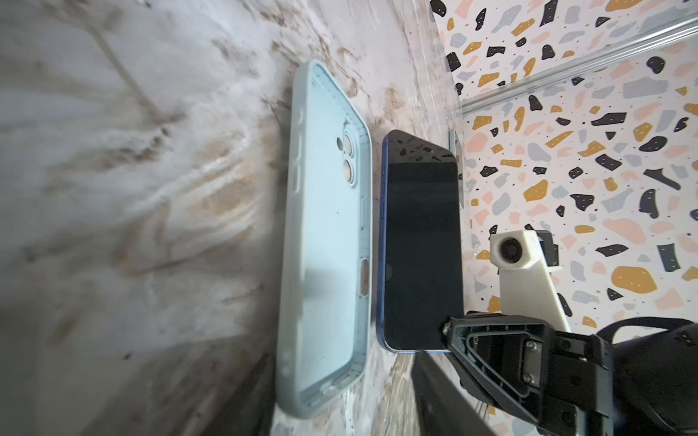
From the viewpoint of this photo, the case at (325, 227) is 0.127 meters away.
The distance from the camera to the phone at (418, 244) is 0.171 meters.
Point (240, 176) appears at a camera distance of 0.099 meters.
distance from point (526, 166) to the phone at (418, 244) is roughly 0.682 meters
